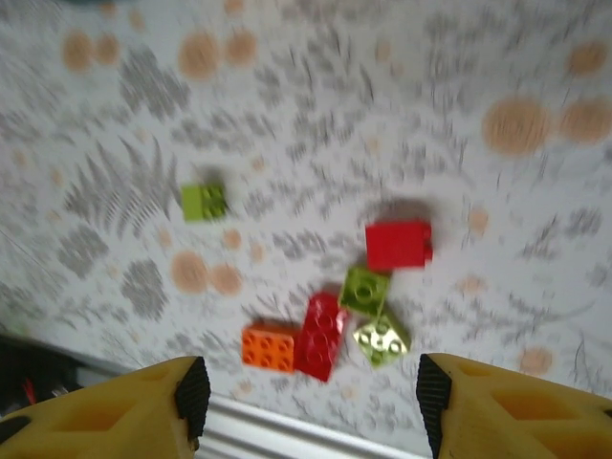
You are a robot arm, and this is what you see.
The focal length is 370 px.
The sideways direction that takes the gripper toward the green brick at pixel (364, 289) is right.
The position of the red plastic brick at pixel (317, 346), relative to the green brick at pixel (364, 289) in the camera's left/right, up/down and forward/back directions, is 3 cm left, 5 cm down and 1 cm forward.
